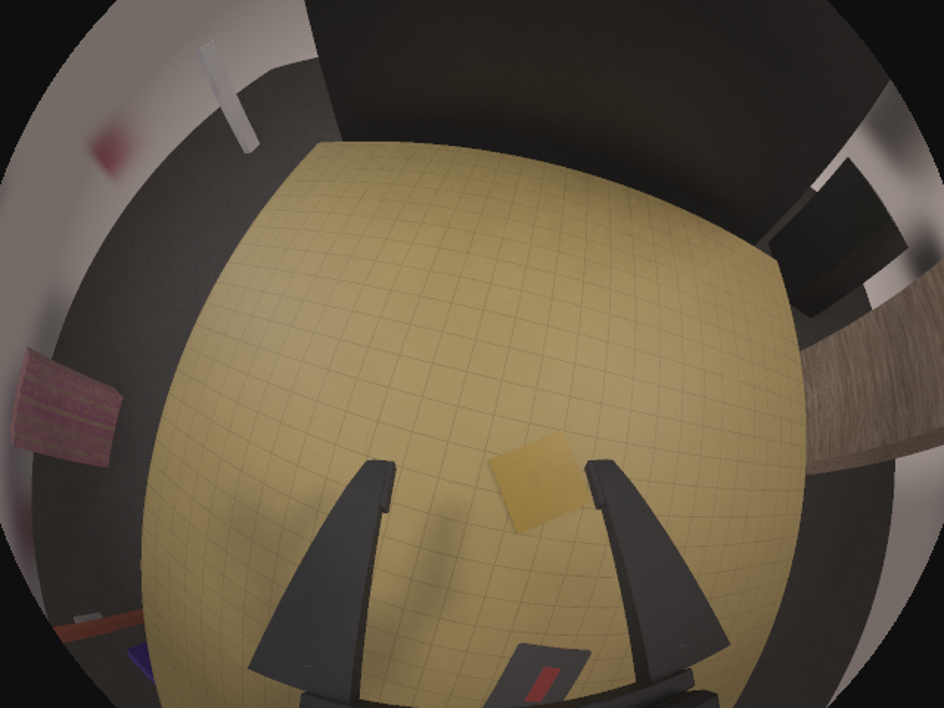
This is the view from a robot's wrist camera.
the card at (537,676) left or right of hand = right
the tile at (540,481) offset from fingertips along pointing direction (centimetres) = 4.0
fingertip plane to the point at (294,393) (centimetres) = 8.3
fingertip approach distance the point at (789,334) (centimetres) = 12.9
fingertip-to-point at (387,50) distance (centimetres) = 40.1
